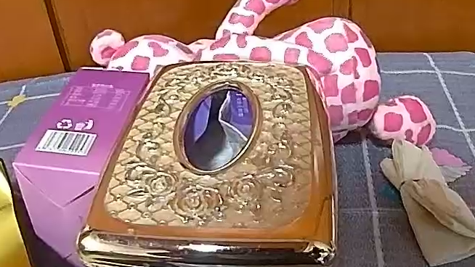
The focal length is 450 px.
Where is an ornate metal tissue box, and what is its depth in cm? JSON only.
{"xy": [218, 198], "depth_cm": 20.1}
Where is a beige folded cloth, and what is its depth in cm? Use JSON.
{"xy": [436, 209], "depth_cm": 27.6}
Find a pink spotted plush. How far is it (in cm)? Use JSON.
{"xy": [317, 67], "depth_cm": 30.4}
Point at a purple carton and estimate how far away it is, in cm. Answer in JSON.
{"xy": [77, 140], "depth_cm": 26.0}
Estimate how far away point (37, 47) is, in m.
0.576
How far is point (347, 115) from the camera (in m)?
0.320
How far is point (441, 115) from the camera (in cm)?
40.8
